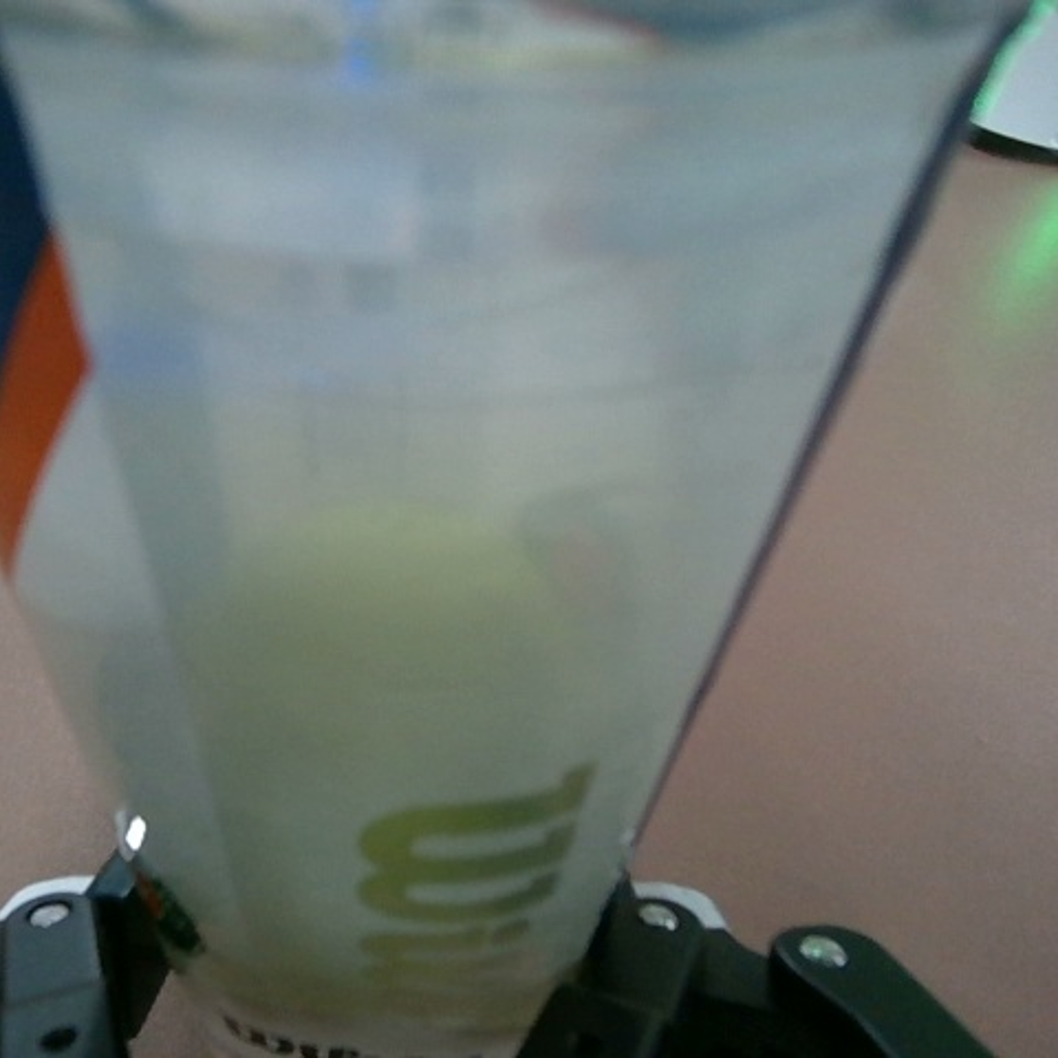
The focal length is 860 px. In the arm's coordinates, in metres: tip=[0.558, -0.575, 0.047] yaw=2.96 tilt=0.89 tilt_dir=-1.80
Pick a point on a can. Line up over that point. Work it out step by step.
Can: pixel (400, 486)
Where the gripper would land: (376, 952)
Gap right in the image ≈ 0.003 m
Gap up in the image ≈ -0.027 m, after correcting for the viewing angle (in raw pixels, the point is above the landing spot)
Image right, in the arm's axes = (cos(yaw), sin(yaw)) = (cos(2.96), sin(2.96)) = (-0.984, 0.181)
Image up, in the arm's axes = (-sin(yaw), cos(yaw)) = (-0.181, -0.984)
Move = gap right × image right + gap up × image up = 0.003 × (-0.984, 0.181) + (-0.027) × (-0.181, -0.984) = (0.002, 0.027) m
New position = tip + move = (0.558, -0.575) + (0.002, 0.027) = (0.560, -0.548) m
Length of the move = √(0.002² + 0.027²) = 0.027 m
Lined up before the move (within 0.02 m)? 0.027 ≥ 0.02, so no
